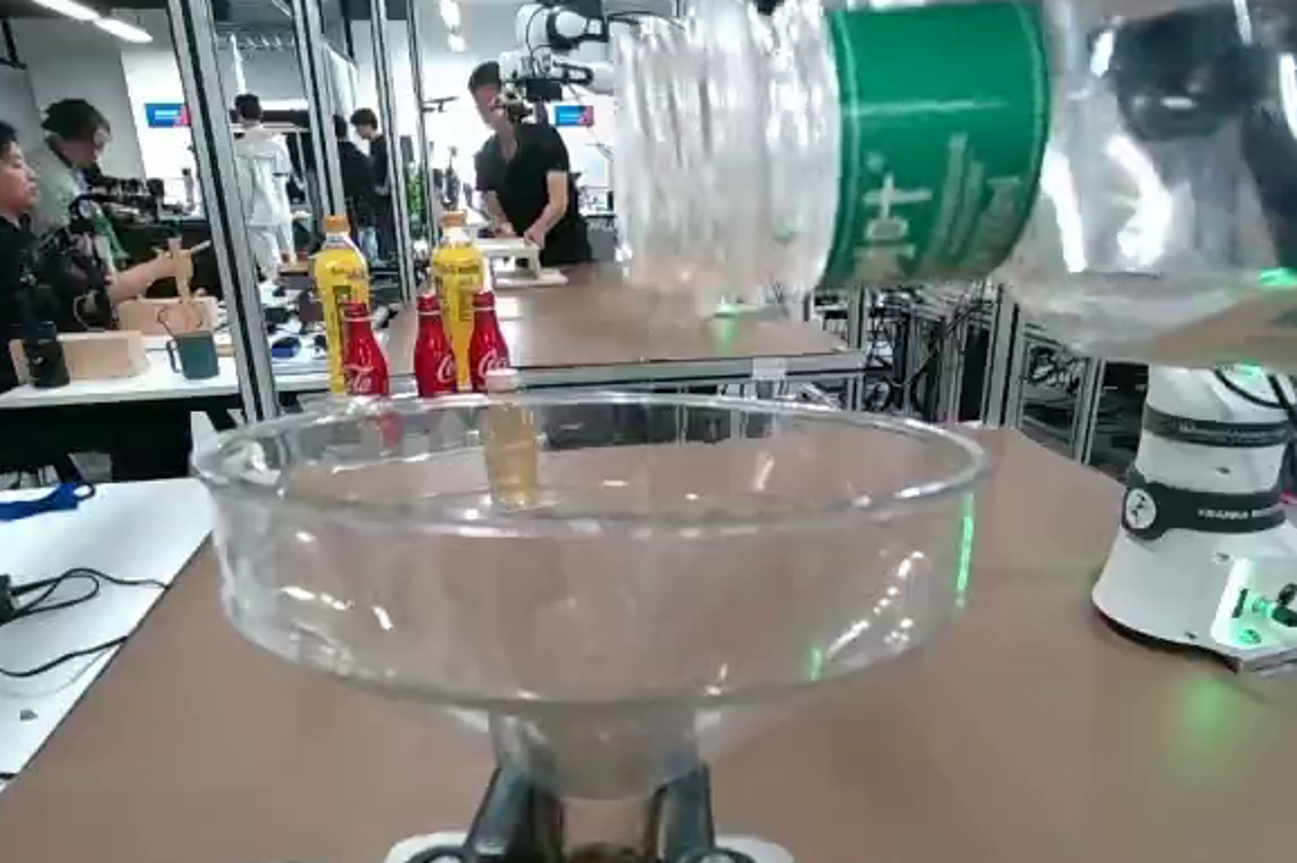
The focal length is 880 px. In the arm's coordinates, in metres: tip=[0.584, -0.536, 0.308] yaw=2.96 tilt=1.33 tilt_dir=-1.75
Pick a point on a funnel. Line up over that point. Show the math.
Funnel: pixel (605, 580)
Spot straight below the gripper: below the picture
Offset right in the picture ≈ 0.006 m
Offset up in the picture ≈ -0.037 m, ignoring height (the point only appears above the landing spot because of the viewpoint)
Picture right, in the arm's axes = (cos(yaw), sin(yaw)) = (cos(2.96), sin(2.96)) = (-0.984, 0.181)
Picture up, in the arm's axes = (-sin(yaw), cos(yaw)) = (-0.181, -0.984)
Move = offset right * picture right + offset up * picture up = 0.006 * (-0.984, 0.181) + (-0.037) * (-0.181, -0.984) = (0.001, 0.037) m
Goal = tip + move = (0.584, -0.536) + (0.001, 0.037) = (0.585, -0.499) m
Distance to move = sqrt(0.001^2 + 0.037^2) = 0.037 m
Already lined up (within 0.02 m)? 0.037 >= 0.02, so no
